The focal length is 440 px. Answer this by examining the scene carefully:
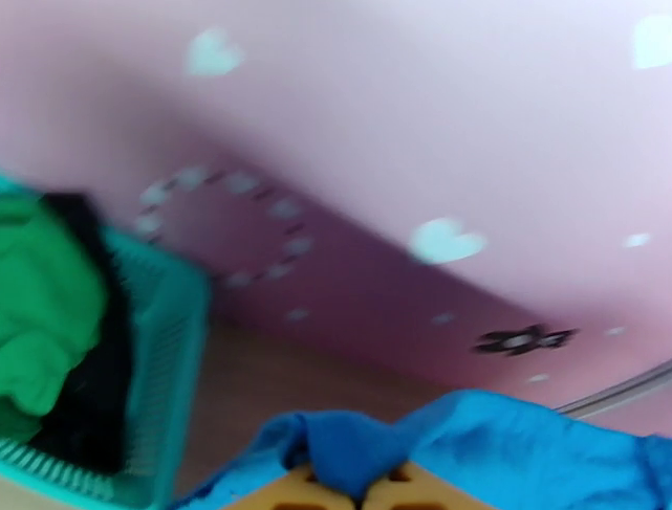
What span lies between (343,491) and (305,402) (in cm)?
50.2

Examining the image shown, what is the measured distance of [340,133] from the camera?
1.026ft

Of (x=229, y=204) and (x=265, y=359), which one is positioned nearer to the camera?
(x=229, y=204)

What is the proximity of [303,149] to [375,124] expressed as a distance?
0.06m

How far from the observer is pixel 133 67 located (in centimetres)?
26.5

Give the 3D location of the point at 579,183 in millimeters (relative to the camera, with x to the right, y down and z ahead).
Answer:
(209, -61, 333)

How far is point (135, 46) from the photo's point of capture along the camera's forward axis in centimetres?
25.1

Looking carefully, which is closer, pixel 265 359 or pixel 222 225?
pixel 222 225

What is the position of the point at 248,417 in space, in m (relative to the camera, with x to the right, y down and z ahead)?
(-0.105, 0.194, 0.496)

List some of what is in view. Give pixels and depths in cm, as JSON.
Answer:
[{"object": "black garment", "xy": [98, 396], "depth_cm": 37.6}, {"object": "crumpled green garment", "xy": [14, 312], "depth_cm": 30.8}]

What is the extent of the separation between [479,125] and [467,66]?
5.2 centimetres

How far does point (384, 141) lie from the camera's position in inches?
12.44

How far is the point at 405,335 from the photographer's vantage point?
0.56 metres

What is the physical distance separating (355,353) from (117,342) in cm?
32.6

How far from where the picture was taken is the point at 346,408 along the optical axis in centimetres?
57.9

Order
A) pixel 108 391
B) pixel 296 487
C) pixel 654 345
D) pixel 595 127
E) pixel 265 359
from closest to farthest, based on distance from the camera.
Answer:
pixel 296 487
pixel 595 127
pixel 108 391
pixel 265 359
pixel 654 345

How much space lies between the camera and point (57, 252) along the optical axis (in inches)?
13.07

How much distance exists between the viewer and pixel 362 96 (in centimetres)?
28.6
